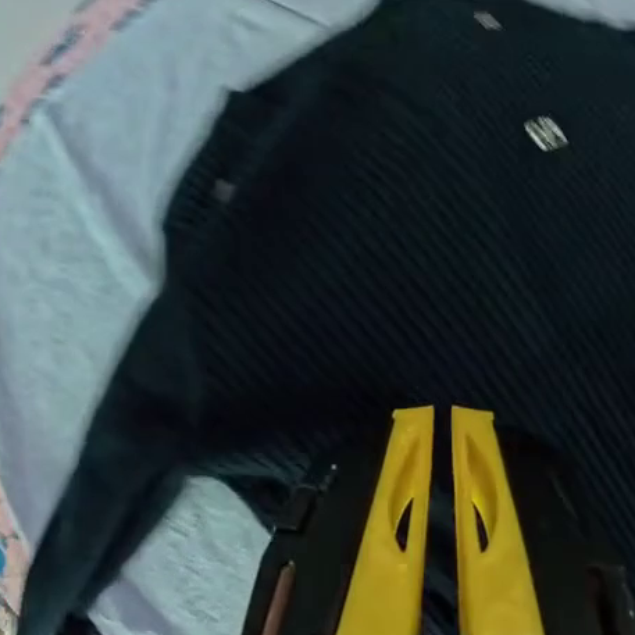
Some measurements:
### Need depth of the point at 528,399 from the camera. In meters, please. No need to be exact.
0.24m.

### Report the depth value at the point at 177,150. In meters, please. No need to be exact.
0.39m.

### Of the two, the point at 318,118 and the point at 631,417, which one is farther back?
The point at 318,118.

